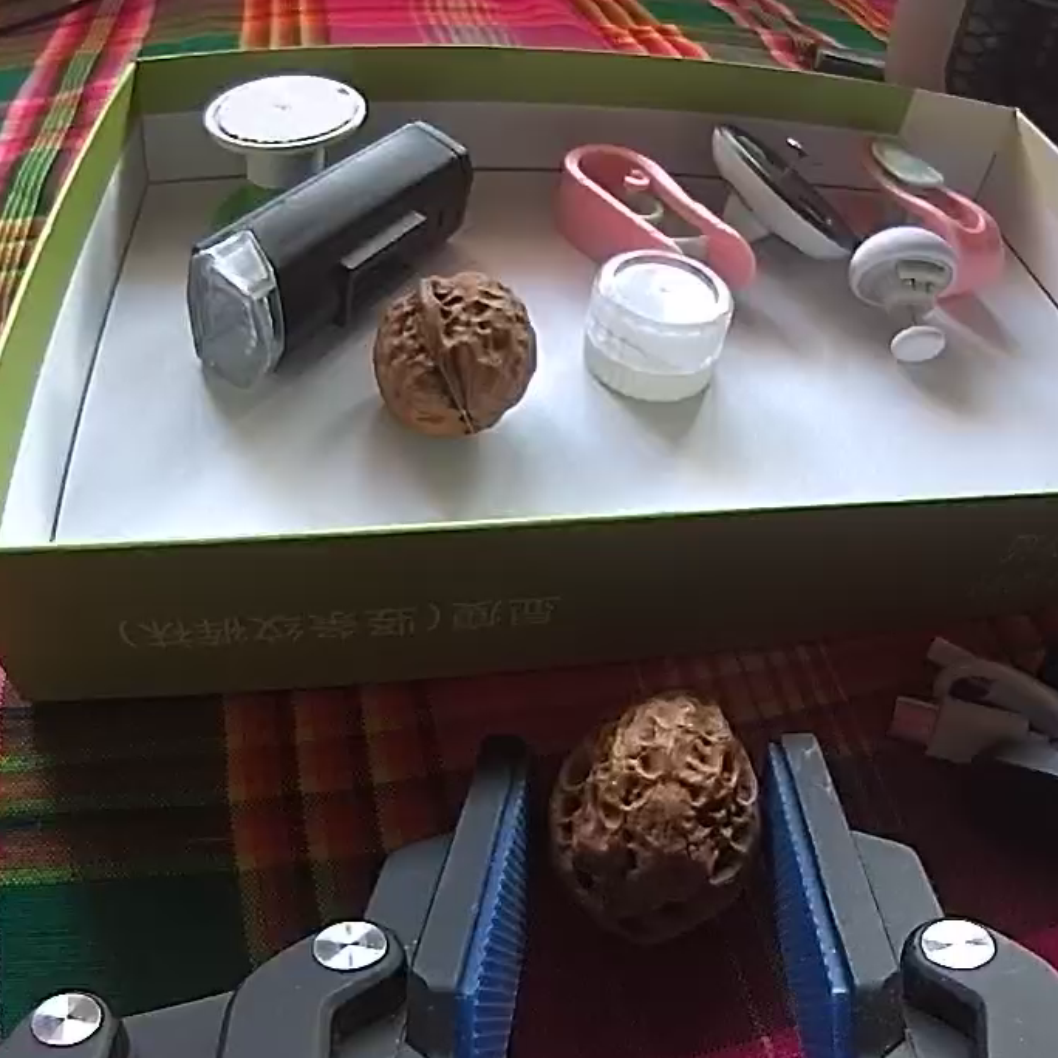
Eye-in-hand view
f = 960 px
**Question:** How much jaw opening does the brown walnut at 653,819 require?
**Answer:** 2.6 centimetres

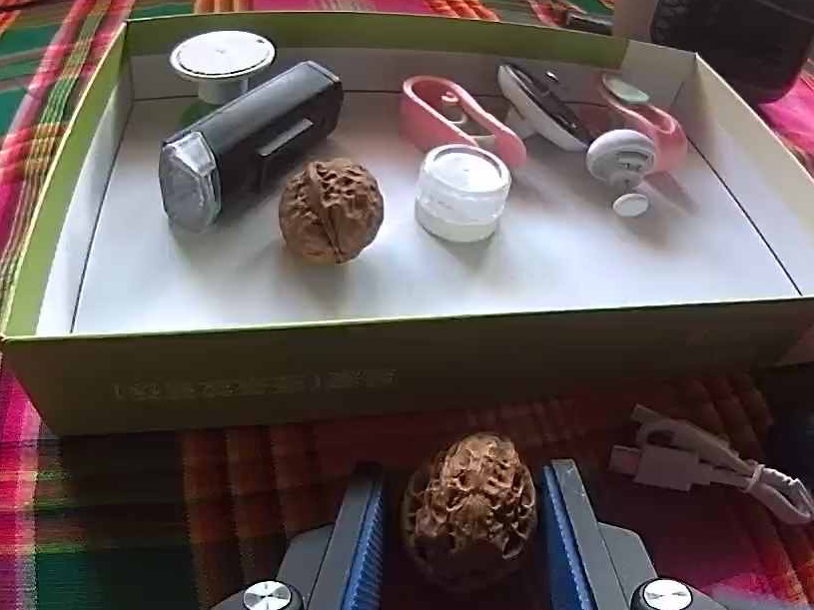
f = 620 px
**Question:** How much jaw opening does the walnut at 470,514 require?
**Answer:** 2.6 centimetres

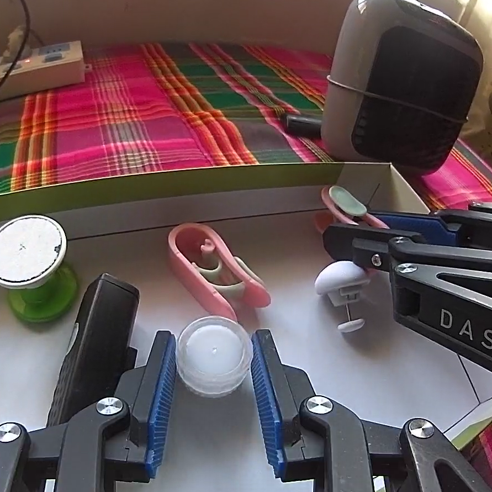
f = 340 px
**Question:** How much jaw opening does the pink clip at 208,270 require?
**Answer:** 2.3 centimetres

